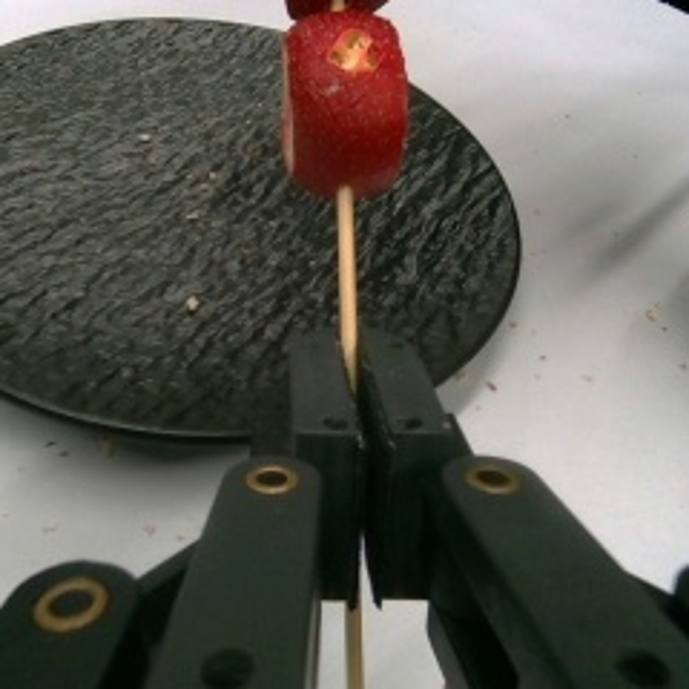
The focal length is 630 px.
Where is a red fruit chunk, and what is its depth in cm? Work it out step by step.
Position in the image: (345, 78)
Edges: (285, 104), (406, 104)
Size in the image = 406 - 285 = 121 px
Actual size ≈ 1.9 cm
Depth = focal length * actual size / size in the image = 630 * 1.9 / 121 = 9.9 cm
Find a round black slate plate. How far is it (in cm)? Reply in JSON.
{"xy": [96, 239], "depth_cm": 19.6}
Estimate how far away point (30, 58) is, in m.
0.238
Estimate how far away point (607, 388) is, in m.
0.198
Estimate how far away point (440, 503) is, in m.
0.071
